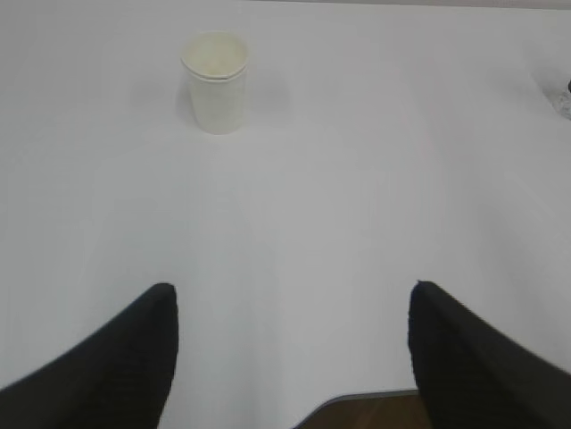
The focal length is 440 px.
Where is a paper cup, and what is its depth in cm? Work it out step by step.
Pixel: (215, 58)
Edge pixels: (214, 31), (214, 133)
Size in the image = 133 − 31 = 102 px
Physical size ≈ 10.6 cm
Distance from the camera = focal length × physical size ÷ size in the image = 440 × 10.6 ÷ 102 = 45.7 cm
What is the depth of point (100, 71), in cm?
54.1
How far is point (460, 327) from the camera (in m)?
0.090
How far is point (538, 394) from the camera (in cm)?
6.9
